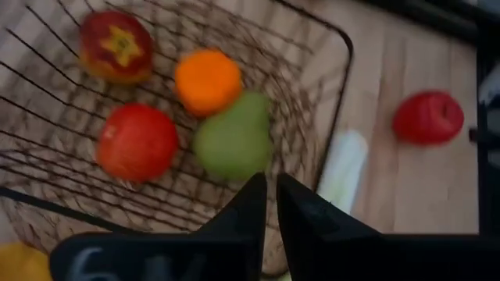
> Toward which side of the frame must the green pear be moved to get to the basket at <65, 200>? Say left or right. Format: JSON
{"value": "left"}
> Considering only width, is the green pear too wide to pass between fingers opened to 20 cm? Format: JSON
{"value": false}
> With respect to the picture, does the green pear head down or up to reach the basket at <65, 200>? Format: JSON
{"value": "down"}
